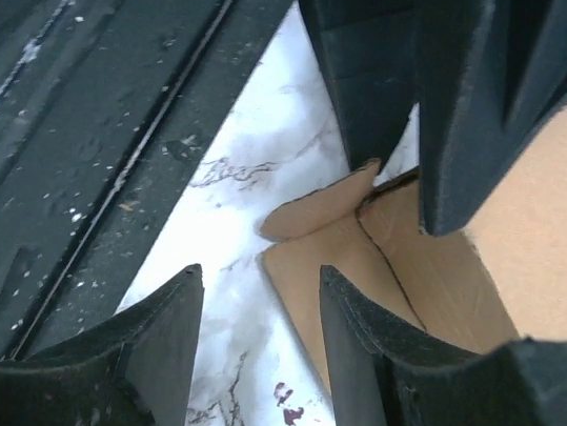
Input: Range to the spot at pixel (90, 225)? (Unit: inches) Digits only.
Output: 7.6
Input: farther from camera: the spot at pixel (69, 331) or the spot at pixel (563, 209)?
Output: spot at pixel (69, 331)
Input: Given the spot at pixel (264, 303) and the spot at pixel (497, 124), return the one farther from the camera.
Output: spot at pixel (264, 303)
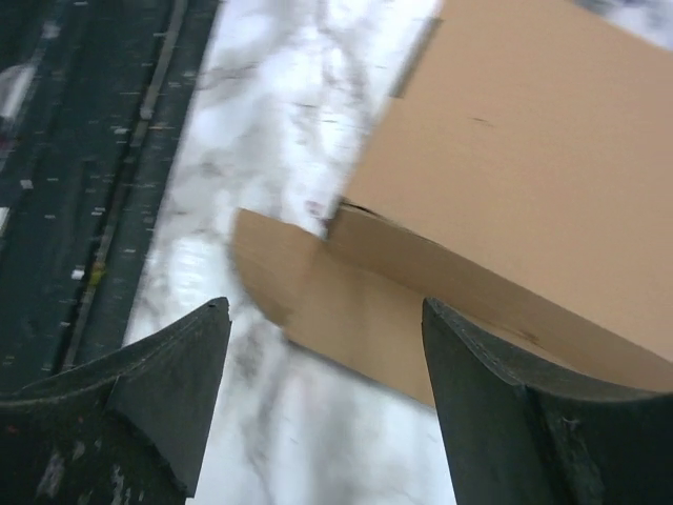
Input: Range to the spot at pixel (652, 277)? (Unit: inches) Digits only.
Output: 7.5
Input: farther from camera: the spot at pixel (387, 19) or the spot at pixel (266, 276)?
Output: spot at pixel (387, 19)
